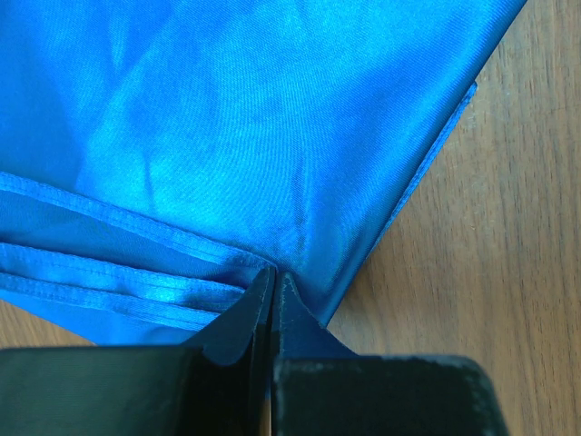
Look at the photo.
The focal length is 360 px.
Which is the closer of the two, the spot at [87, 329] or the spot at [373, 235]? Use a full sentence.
Of the spot at [87, 329] and the spot at [373, 235], the shallower in depth is the spot at [373, 235].
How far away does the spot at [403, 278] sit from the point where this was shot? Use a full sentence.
In this image, the depth of the spot at [403, 278] is roughly 14.1 cm.
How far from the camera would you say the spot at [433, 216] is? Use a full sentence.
From the viewpoint of this photo, the spot at [433, 216] is 13.3 cm away.
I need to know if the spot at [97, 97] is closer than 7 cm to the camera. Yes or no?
no
